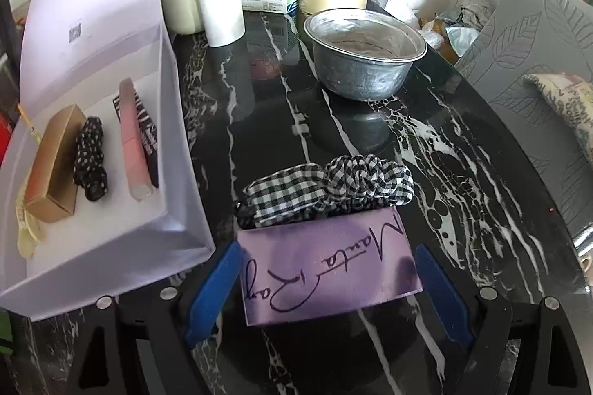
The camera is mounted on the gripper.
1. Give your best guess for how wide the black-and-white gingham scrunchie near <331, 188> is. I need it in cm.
Around 2.9 cm.
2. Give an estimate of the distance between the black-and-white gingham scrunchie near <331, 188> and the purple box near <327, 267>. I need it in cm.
Around 3.9 cm.
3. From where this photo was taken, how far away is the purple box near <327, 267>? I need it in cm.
Around 11.6 cm.
